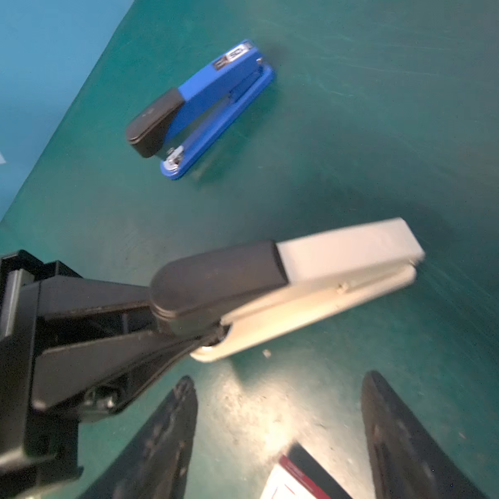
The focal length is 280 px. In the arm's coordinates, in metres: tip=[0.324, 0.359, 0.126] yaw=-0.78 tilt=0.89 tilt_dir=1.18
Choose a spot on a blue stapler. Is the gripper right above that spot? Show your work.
Blue stapler: at (225, 85)
Spot straight below the gripper: (339, 360)
Error right in the picture: about -0.079 m
Error up in the picture: about 0.222 m
Picture right, in the arm's axes = (cos(yaw), sin(yaw)) = (cos(-0.78), sin(-0.78)) = (0.711, -0.703)
Picture up, in the arm's axes = (-sin(yaw), cos(yaw)) = (0.703, 0.711)
Move = error right * picture right + error up * picture up = -0.079 * (0.711, -0.703) + 0.222 * (0.703, 0.711) = (0.100, 0.213) m
Target = tip + move = (0.324, 0.359) + (0.100, 0.213) = (0.424, 0.572) m
Distance to move = sqrt(0.100^2 + 0.213^2) = 0.235 m
Lined up (within 0.02 m)? 0.235 >= 0.02, so no
